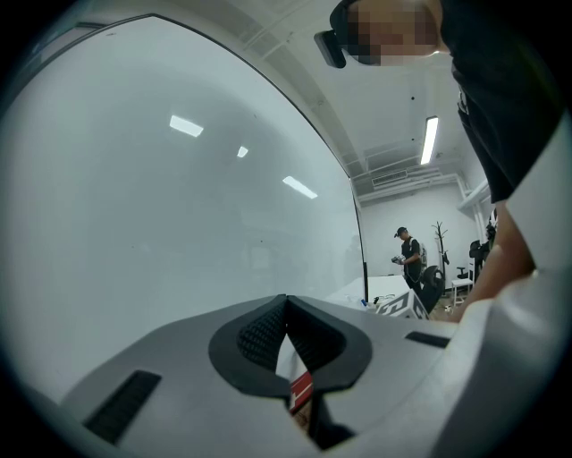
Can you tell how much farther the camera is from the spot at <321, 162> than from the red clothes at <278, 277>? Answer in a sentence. I can't tell, because I don't see any red clothes.
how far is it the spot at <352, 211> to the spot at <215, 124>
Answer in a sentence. The segment joining the spot at <352, 211> and the spot at <215, 124> has a length of 30.0 inches.
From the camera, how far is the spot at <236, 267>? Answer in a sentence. The camera is separated from the spot at <236, 267> by 6.3 inches.
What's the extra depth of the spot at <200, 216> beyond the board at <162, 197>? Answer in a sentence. Relative to the board at <162, 197>, the spot at <200, 216> is further back by 1.2 inches.
